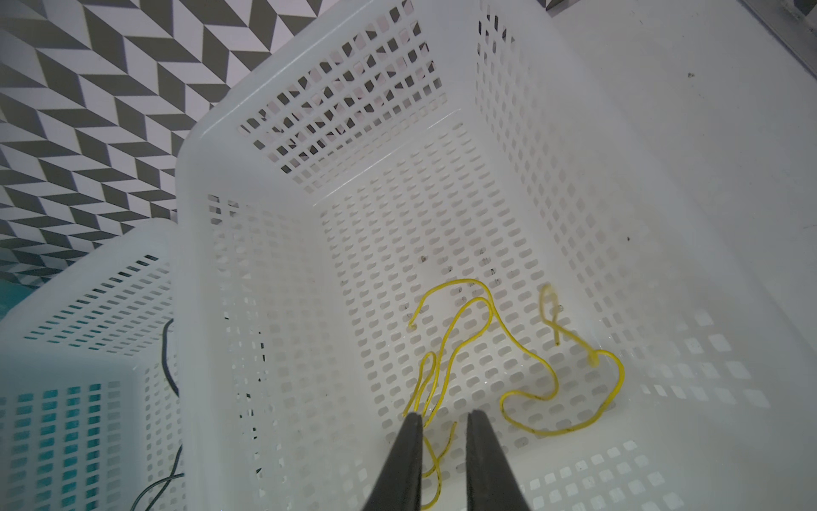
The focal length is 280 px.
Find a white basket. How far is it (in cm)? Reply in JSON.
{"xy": [409, 156], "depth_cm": 28.5}
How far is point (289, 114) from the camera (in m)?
0.235
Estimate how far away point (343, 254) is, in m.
0.282
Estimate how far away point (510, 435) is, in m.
0.201
